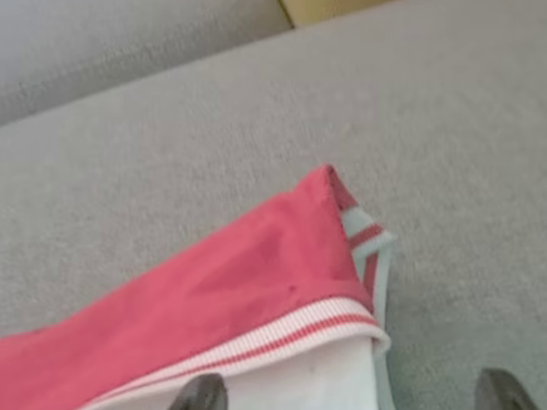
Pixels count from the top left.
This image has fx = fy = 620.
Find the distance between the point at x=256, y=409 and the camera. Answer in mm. 139 mm.
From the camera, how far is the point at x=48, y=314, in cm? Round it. 23 cm.
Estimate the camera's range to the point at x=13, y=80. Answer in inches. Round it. 22 in.
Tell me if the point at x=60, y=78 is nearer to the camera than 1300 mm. Yes.
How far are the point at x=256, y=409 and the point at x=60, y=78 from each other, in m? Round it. 0.48 m.
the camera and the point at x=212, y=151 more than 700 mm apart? No.
